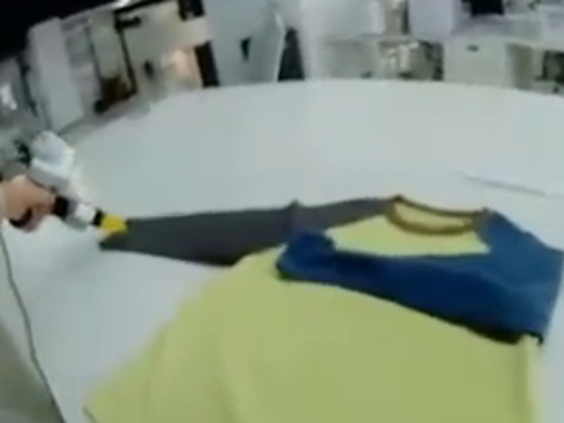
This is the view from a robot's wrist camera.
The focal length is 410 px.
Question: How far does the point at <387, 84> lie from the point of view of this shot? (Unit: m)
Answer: roughly 1.189m

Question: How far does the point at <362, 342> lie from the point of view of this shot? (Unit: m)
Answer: roughly 0.339m

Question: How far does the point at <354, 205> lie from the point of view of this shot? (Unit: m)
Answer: roughly 0.553m

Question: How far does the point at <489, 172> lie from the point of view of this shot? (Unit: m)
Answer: roughly 0.572m

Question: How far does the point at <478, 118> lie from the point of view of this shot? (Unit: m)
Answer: roughly 0.796m

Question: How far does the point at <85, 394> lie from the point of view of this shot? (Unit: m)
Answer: roughly 0.359m

